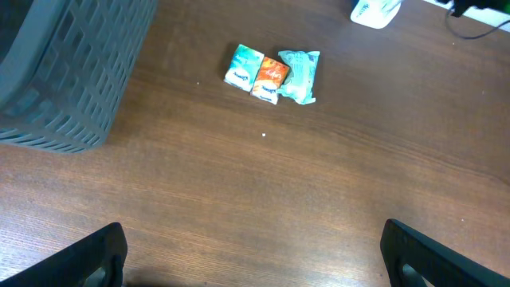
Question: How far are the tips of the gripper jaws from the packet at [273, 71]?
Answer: about 41.0 cm

